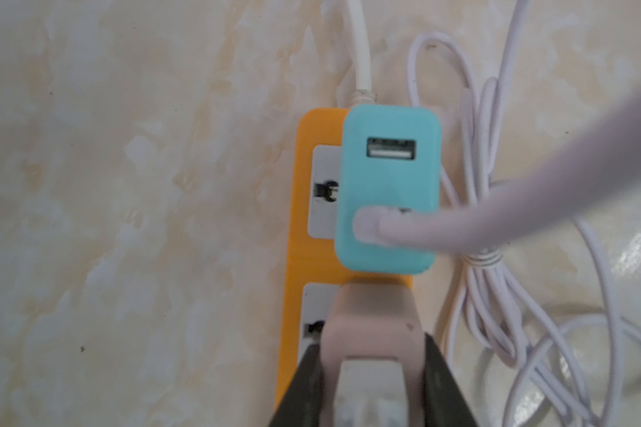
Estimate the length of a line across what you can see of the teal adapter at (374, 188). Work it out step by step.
Actual size ≈ 2.5 cm
Edge pixels: (339, 186), (438, 192)
Size in pixels = √((438 − 339)² + (192 − 186)²) = 99 px
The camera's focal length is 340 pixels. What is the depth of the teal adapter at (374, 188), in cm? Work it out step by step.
Depth = focal length × actual size ÷ size in pixels = 340 × 2.5 ÷ 99 = 8.6 cm
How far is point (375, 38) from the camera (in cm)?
16.5
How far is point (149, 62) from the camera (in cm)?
16.8
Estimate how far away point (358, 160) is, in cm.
8.5
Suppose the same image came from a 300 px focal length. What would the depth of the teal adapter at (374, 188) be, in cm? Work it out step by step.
Depth = focal length × actual size ÷ size in pixels = 300 × 2.5 ÷ 99 = 7.6 cm
